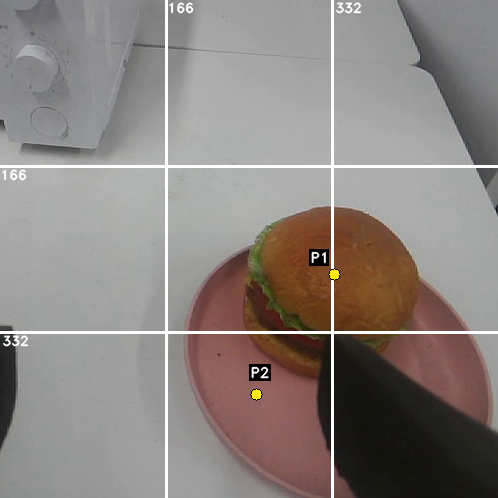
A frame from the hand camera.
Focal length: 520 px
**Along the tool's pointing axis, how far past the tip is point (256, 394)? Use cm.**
19.5cm forward.

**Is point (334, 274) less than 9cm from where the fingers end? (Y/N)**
N

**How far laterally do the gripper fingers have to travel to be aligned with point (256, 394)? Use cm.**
Maybe 6.2cm to the right.

